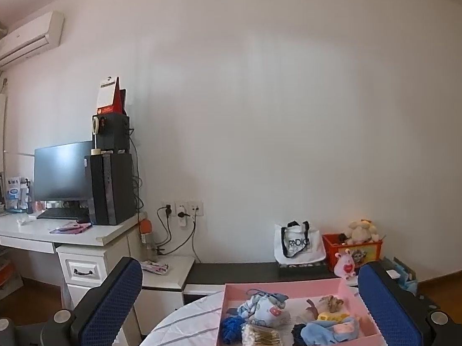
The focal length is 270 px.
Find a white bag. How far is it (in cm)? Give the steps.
Pixel: (297, 244)
Endpoints: (273, 243), (322, 241)
Size in the image = √((322 - 273)² + (243 - 241)²) = 49 px
Actual size ≈ 29.2 cm
Depth = focal length × actual size / size in the image = 270 × 29.2 / 49 = 160.9 cm
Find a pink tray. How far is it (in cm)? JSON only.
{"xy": [368, 342], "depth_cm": 39.3}
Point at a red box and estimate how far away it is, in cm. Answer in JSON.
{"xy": [364, 252], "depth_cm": 141.5}
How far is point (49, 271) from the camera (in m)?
1.755
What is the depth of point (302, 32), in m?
1.453
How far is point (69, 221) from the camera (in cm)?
136.9
